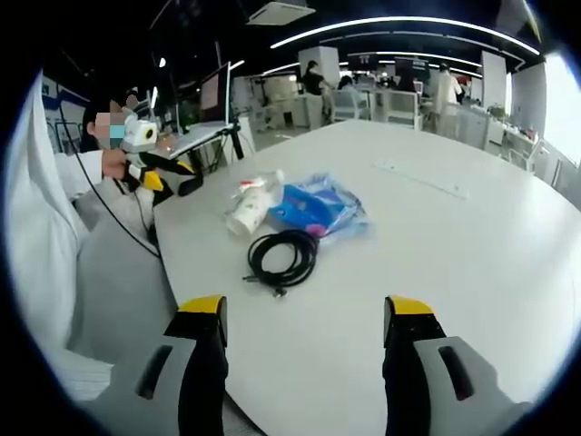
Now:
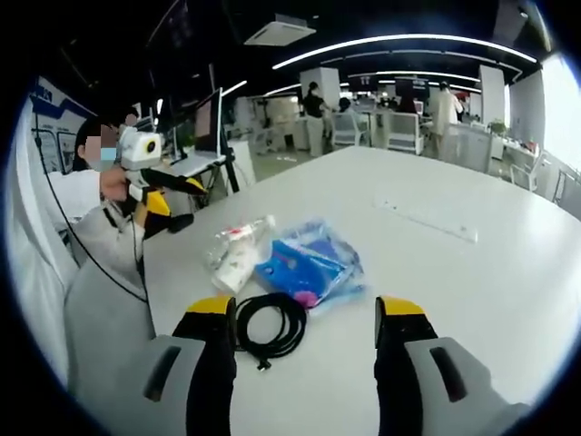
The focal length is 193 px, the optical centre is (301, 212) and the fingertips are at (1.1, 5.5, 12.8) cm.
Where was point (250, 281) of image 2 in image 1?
[263, 223]
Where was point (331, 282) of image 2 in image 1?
[338, 216]
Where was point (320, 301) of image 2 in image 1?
[328, 231]
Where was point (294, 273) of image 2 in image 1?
[304, 213]
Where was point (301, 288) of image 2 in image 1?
[312, 222]
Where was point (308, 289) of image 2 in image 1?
[317, 223]
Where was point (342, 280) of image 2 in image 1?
[347, 217]
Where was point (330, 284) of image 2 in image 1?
[338, 217]
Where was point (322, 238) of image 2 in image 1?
[327, 188]
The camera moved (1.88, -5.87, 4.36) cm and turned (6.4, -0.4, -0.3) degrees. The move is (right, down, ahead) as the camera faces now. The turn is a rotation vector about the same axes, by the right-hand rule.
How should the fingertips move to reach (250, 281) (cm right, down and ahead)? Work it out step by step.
In image 1: (263, 223)
Lens distortion: too large to triangulate
Estimated depth ≈ 32.3 cm
Right of the camera ≈ -9.3 cm
Down from the camera ≈ 12.5 cm
From the fingertips = (right, down, depth) − fingertips = (-9.3, 12.5, 32.3) − (1.1, 5.5, 12.8) = (-10.4, 7.0, 19.5) cm
Would the fingertips close on that exact spot? no
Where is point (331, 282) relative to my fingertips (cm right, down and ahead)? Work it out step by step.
In image 1: (338, 216)
Lens distortion: too large to triangulate
Estimated depth ≈ 25.4 cm
Right of the camera ≈ 4.2 cm
Down from the camera ≈ 9.8 cm
From the fingertips = (right, down, depth) − fingertips = (4.2, 9.8, 25.4) − (1.1, 5.5, 12.8) = (3.1, 4.3, 12.6) cm
Would the fingertips close on that exact spot? no
